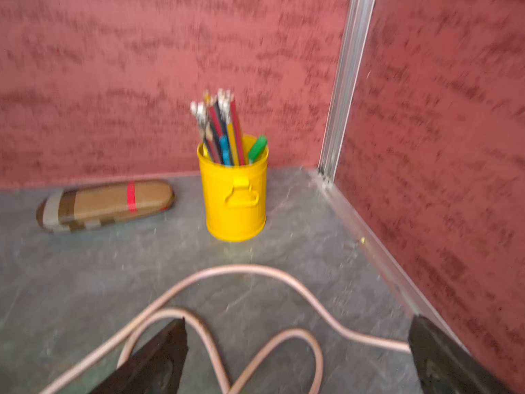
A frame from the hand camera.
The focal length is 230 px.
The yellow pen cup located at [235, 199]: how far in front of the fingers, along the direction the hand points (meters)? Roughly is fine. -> About 0.20 meters
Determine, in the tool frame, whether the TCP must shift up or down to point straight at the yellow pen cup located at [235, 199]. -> Down
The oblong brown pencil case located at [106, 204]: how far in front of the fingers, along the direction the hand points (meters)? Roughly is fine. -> About 0.22 meters
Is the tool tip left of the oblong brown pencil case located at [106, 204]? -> No
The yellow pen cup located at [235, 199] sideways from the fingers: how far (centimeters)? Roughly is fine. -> Left: 8 centimeters
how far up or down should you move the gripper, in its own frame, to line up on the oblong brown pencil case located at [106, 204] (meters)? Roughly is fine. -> Down: 0.06 meters
